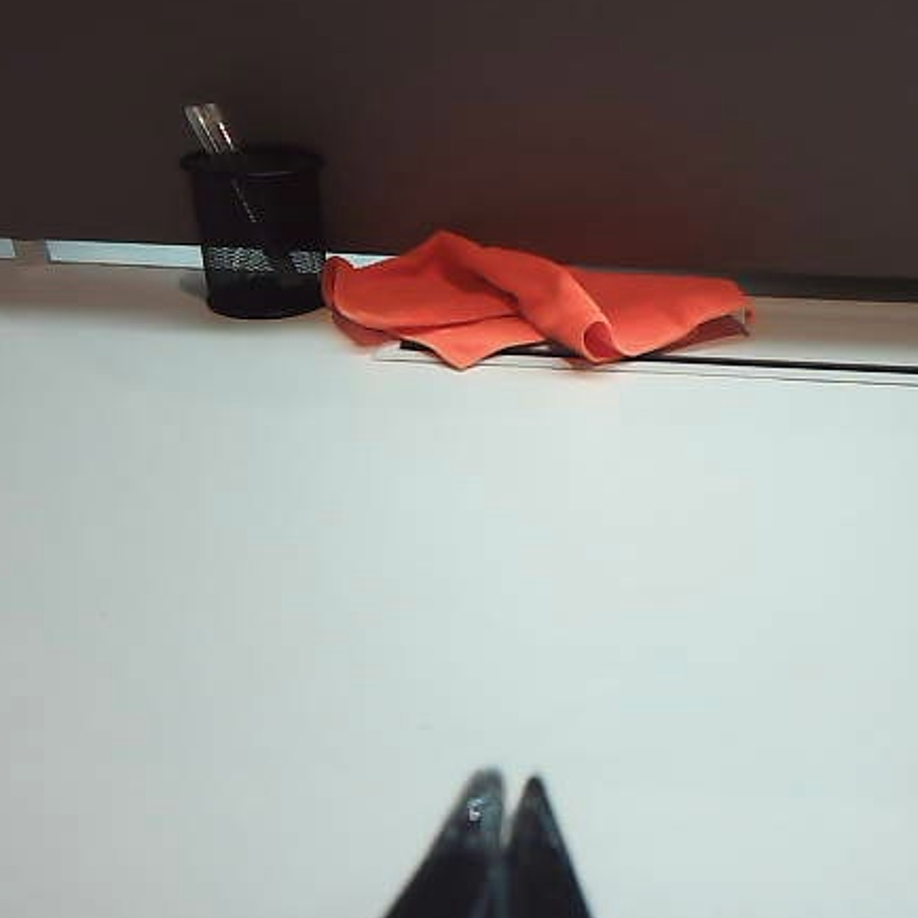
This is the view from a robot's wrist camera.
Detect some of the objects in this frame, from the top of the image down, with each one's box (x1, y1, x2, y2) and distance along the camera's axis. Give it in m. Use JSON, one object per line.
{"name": "black mesh pen holder", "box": [182, 144, 326, 319], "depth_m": 0.640}
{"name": "red cloth", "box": [324, 231, 749, 368], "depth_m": 0.668}

